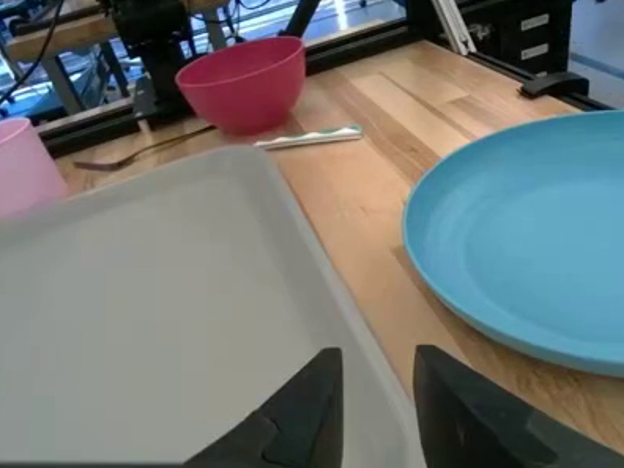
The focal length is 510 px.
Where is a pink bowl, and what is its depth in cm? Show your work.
Position in the image: (240, 85)
Opposite edges: (193, 106), (305, 69)
Span in the image = √((305 − 193)² + (106 − 69)²) = 118 px
Actual span ≈ 13.0 cm
Depth = focal length × actual span ÷ span in the image = 510 × 13.0 ÷ 118 = 56.2 cm
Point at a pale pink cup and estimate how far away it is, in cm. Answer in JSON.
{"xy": [5, 180], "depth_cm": 50.4}
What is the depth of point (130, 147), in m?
0.66
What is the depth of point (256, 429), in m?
0.07
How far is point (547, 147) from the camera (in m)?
0.39
